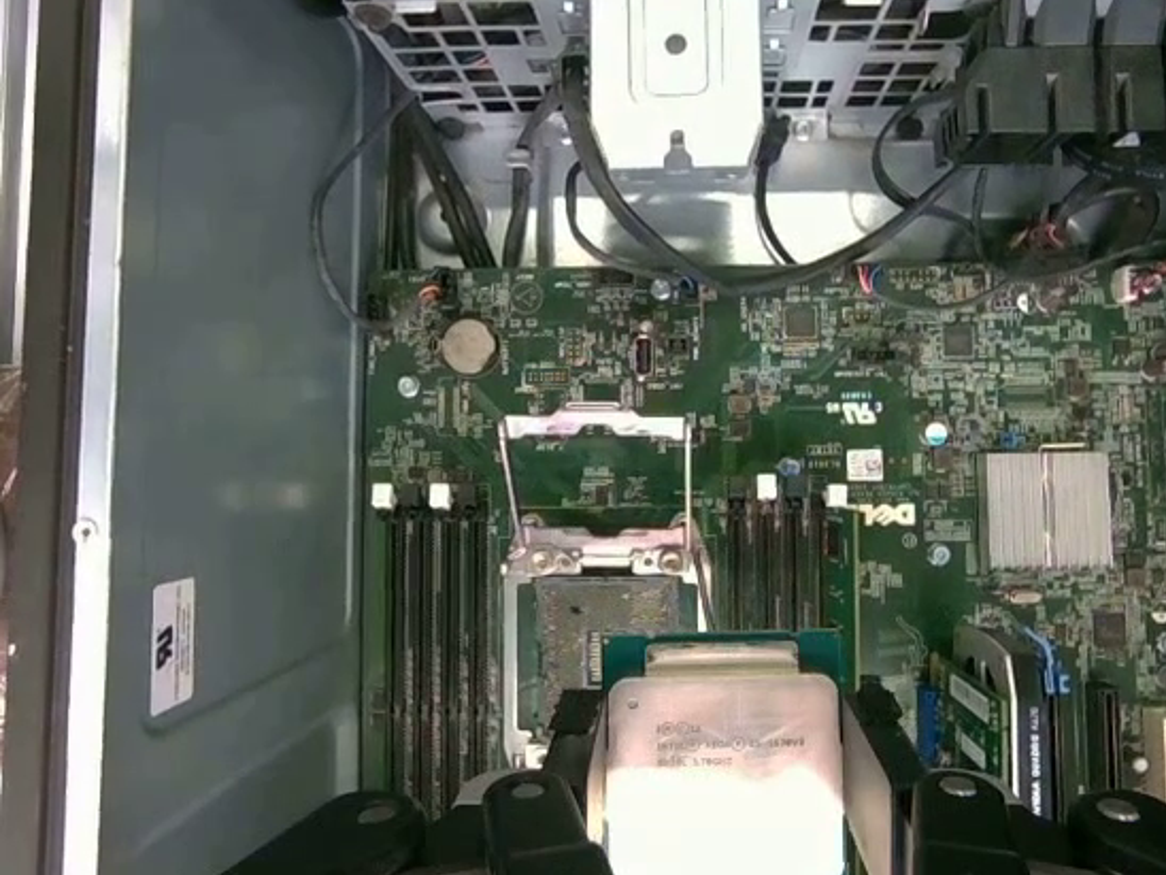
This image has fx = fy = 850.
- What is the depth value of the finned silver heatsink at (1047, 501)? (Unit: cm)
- 30.0 cm
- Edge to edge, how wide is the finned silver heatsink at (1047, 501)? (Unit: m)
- 0.046 m
